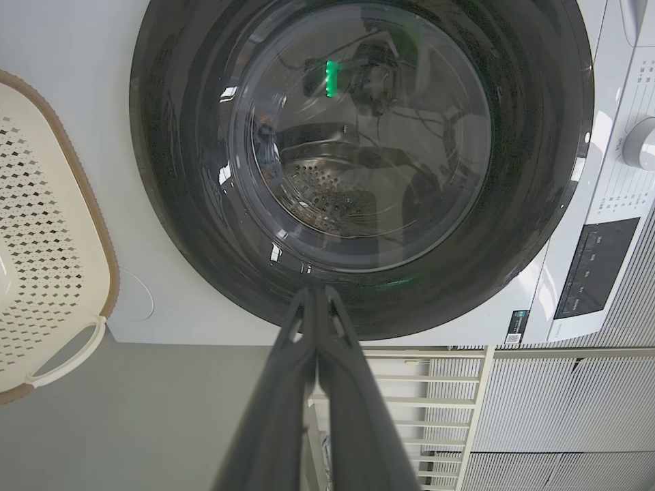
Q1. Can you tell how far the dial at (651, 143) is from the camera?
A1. 11.8 in

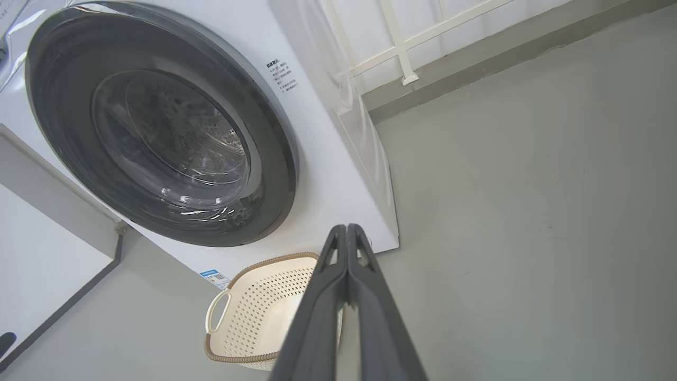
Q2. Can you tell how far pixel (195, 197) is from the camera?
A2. 22.8 in

